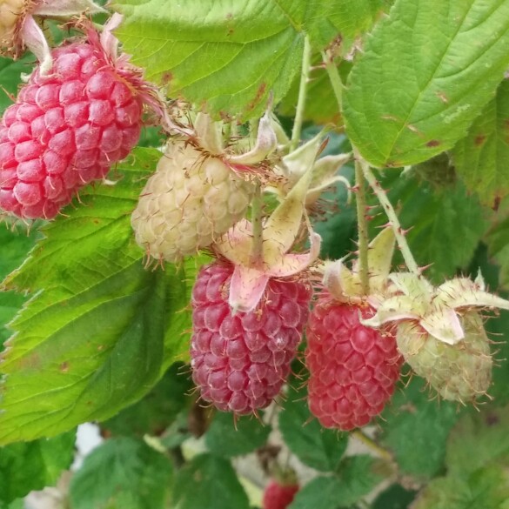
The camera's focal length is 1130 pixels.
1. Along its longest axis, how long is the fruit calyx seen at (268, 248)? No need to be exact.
Approx. 32 millimetres
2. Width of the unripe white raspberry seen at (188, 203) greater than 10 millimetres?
Yep
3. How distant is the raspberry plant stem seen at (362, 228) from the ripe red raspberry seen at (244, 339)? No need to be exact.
Approx. 31 millimetres
